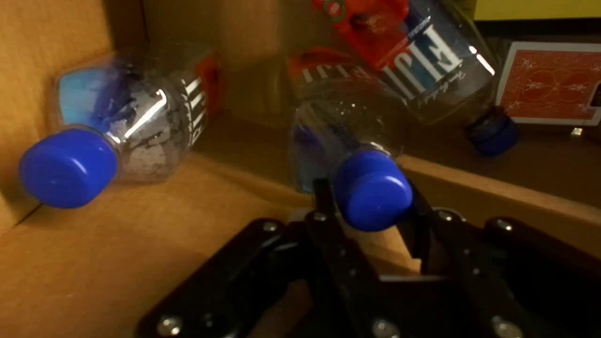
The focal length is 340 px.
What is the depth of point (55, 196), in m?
0.14
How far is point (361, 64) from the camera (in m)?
0.21
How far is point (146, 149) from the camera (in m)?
0.17
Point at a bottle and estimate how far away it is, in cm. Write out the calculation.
Position in the image: (136, 104)
Edges: (100, 60), (139, 181)
Size in the image = √((139 - 100)² + (181 - 60)²) = 127 px
Actual size ≈ 6.6 cm
Distance from the camera = focal length · actual size / size in the image = 340 · 6.6 / 127 = 17.7 cm
